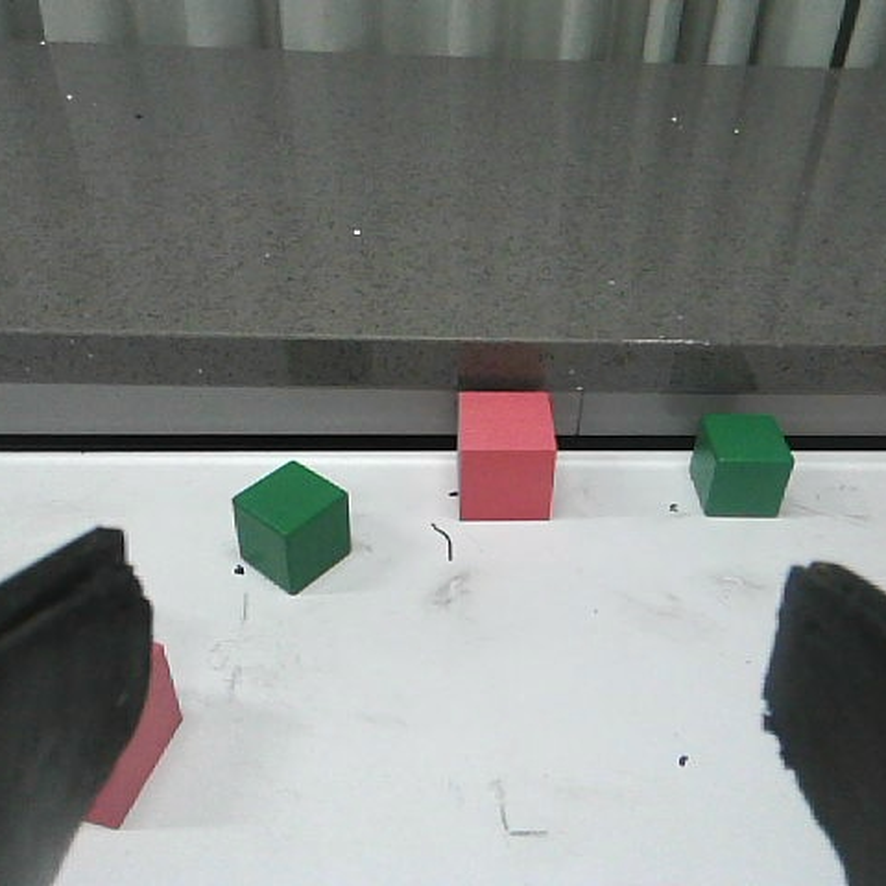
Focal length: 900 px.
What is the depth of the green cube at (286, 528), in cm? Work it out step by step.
Actual size ≈ 7.1 cm
Opposite edges: (245, 560), (339, 488)
Apparent size = √((339 − 245)² + (560 − 488)²) = 118 px
Depth = focal length × actual size ÷ apparent size = 900 × 7.1 ÷ 118 = 54.2 cm
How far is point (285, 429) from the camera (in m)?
0.628
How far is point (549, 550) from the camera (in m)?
0.561
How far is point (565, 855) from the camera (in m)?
0.406
